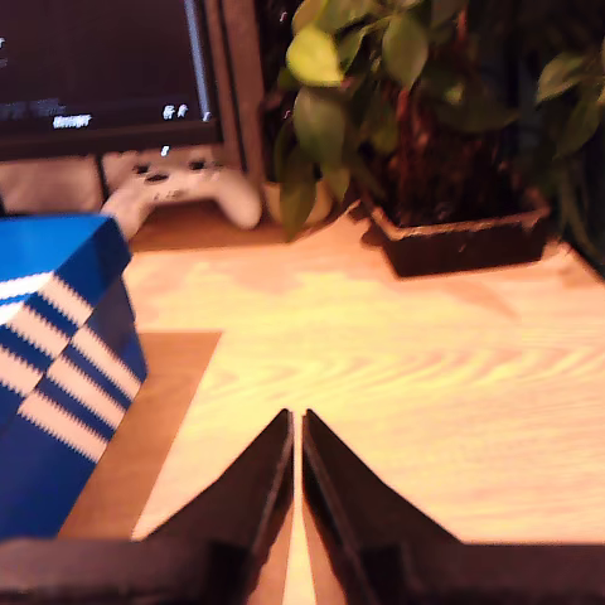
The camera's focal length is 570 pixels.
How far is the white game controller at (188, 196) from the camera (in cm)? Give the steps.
Physical size ≈ 15.1 cm
Edge pixels: (104, 204), (257, 191)
Size in the image = √((257 - 104)² + (204 - 191)²) = 154 px
Depth = focal length · physical size / size in the image = 570 · 15.1 / 154 = 55.9 cm
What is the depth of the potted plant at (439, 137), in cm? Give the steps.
Physical size ≈ 24.1 cm
Edge pixels: (275, 137), (590, 137)
Size in the image = 590 - 275 = 315 px
Depth = focal length · physical size / size in the image = 570 · 24.1 / 315 = 43.6 cm
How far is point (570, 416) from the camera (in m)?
0.315
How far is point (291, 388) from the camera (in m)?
0.357
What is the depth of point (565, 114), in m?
0.397
